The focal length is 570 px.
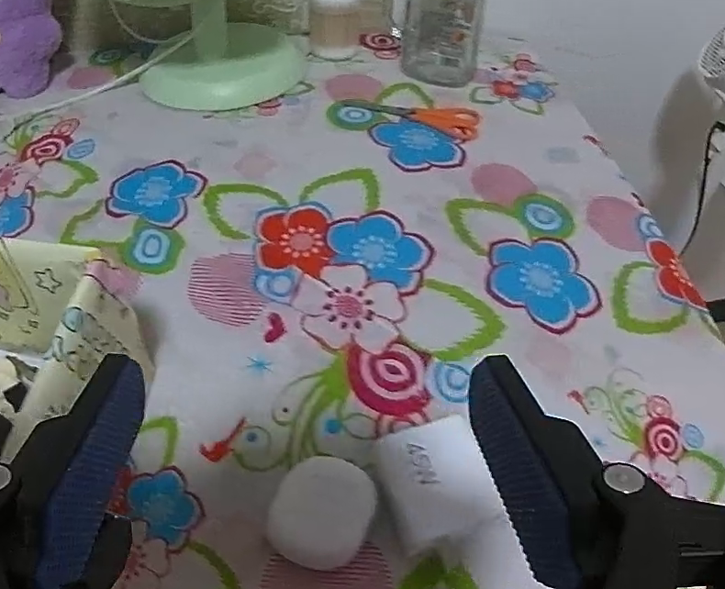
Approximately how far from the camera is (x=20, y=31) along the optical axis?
45.6cm

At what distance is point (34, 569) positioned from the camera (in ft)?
0.203

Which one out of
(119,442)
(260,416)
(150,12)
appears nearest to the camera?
(119,442)

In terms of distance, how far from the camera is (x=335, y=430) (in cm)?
28.8

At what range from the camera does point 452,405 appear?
30.0 centimetres

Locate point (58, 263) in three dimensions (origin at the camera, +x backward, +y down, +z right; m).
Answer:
(-0.230, -0.011, -0.137)

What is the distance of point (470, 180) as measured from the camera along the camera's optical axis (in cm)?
43.1

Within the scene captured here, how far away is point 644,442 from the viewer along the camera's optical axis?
0.285 m

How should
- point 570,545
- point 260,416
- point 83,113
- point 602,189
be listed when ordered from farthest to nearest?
point 83,113 → point 602,189 → point 260,416 → point 570,545

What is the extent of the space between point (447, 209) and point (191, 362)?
0.211 meters

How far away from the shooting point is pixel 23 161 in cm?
42.7

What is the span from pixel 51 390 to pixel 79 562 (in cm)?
13.1

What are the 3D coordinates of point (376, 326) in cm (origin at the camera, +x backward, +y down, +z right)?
(-33.4, 1.9, 0.8)

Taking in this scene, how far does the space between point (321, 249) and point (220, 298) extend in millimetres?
76

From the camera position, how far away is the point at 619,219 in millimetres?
411

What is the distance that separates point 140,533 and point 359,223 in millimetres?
247

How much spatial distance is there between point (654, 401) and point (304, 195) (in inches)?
11.03

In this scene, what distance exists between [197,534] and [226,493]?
26 mm

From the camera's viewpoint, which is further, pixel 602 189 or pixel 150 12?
pixel 150 12

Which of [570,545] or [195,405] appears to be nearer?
[570,545]

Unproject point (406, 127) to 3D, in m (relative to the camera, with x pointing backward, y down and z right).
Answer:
(-0.478, -0.144, 0.039)

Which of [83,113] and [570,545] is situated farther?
[83,113]

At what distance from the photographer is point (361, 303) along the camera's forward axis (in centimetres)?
34.4
